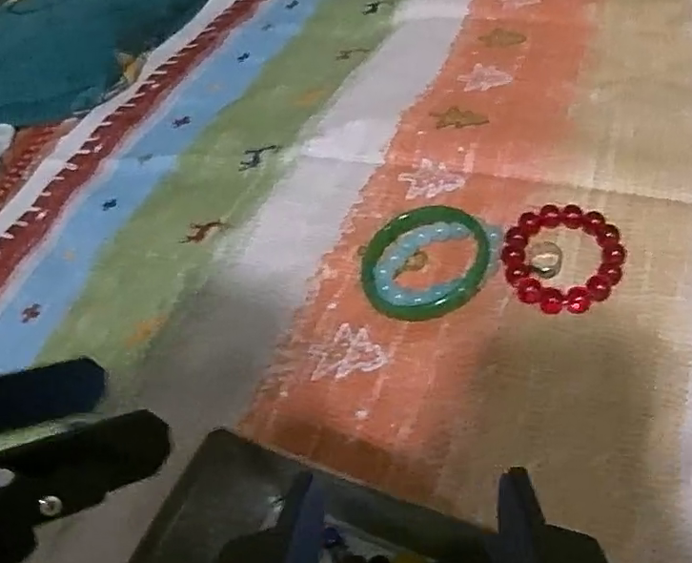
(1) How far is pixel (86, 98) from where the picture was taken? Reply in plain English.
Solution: 0.625m or so.
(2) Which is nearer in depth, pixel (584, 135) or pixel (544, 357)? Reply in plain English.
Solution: Pixel (544, 357) sits closer.
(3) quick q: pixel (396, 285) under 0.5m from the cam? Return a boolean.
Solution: true
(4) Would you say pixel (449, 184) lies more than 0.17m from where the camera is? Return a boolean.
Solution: true
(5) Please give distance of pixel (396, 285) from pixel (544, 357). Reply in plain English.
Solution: I get 0.091m.
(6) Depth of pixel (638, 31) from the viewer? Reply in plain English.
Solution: That's 0.442m.
